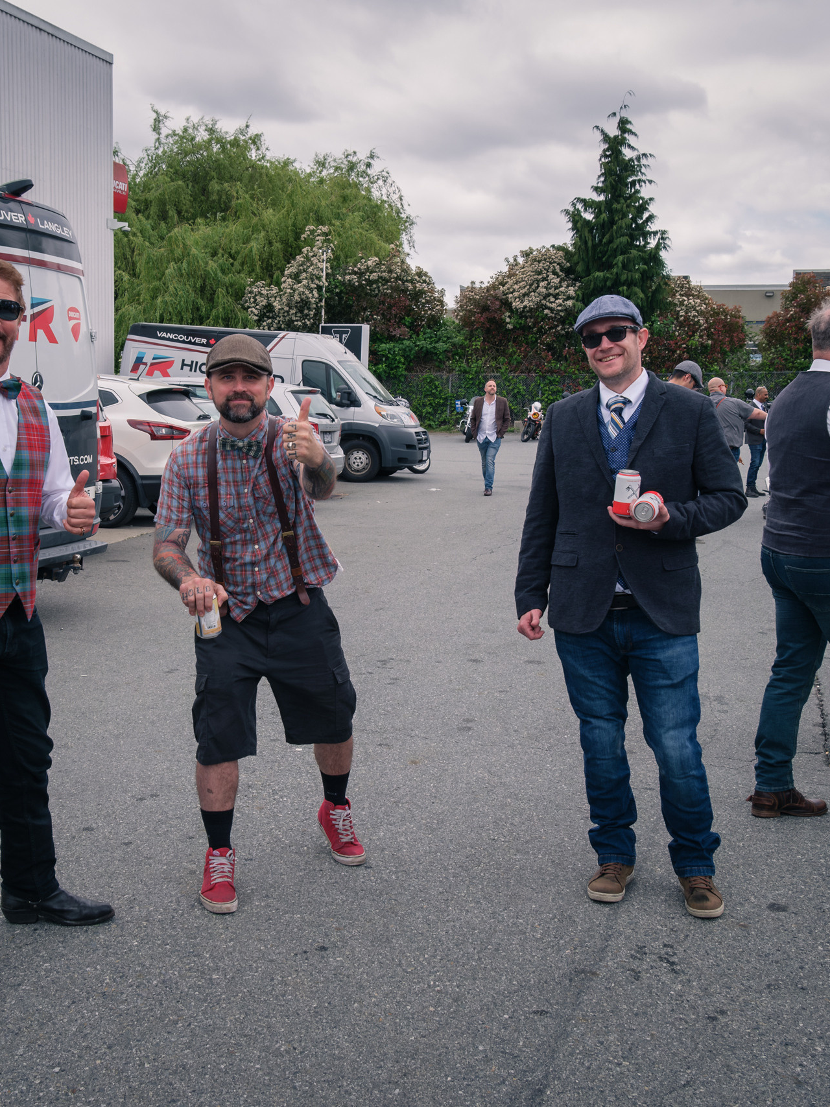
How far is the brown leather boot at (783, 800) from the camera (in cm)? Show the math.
Opposite edges: (751, 804), (825, 802)
Actual span ≈ 26.5 cm
Span in pixels = √((825 - 751)² + (804 - 802)²) = 74 px
Focal length ≈ 1200 px
Depth = focal length × actual span / span in pixels = 1200 × 26.5 / 74 = 429.7 cm
